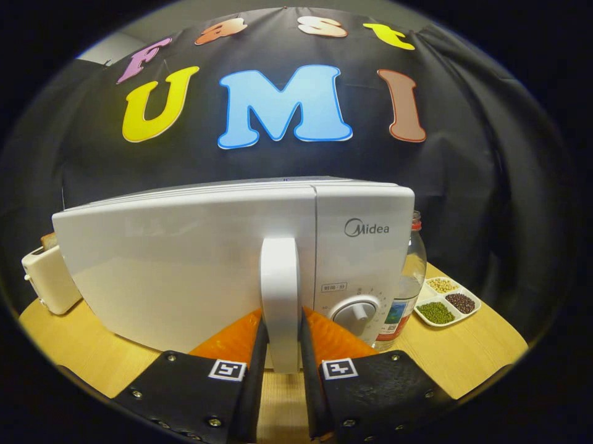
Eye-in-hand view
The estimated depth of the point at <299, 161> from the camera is 19.3 inches.
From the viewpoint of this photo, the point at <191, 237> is 4.4 inches away.
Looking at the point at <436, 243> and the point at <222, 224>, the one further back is the point at <436, 243>.
